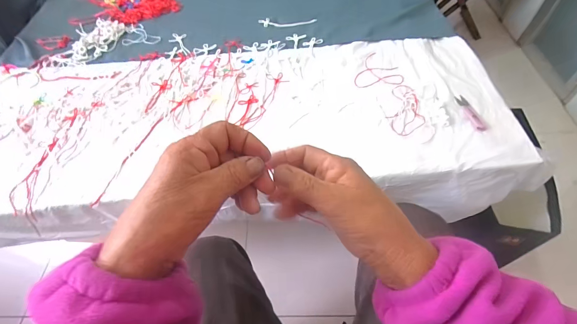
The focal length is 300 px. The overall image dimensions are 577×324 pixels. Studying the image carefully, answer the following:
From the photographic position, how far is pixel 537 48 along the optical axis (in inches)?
54.09

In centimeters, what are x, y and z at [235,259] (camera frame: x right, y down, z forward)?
(-8.7, 16.3, 50.4)

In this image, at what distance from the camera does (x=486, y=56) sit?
4.967ft

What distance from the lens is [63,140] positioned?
26.10 inches

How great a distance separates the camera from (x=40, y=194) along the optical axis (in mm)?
586

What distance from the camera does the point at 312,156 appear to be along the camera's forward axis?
26.8cm

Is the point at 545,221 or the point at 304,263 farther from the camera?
the point at 304,263

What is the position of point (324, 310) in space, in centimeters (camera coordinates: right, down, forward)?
(10.4, 43.3, 88.1)

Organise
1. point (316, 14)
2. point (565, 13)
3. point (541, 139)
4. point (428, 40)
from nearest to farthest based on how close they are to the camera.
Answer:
point (428, 40) < point (316, 14) < point (541, 139) < point (565, 13)

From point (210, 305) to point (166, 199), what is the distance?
29.8 cm

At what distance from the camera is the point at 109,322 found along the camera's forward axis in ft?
0.560

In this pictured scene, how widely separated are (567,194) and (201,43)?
49.02 inches

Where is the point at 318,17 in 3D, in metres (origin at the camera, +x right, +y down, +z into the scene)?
(0.089, -0.427, 0.894)

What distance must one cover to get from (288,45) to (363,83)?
0.240 meters

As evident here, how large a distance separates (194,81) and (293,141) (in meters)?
0.319

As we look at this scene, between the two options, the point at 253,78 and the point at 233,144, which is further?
the point at 253,78

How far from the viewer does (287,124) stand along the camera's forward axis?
641 millimetres

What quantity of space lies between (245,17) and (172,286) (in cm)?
89.5

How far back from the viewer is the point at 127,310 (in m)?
0.179

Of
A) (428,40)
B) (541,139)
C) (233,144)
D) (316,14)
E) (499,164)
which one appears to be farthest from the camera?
(541,139)

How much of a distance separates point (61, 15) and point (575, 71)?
188.5cm

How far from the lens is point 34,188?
592mm
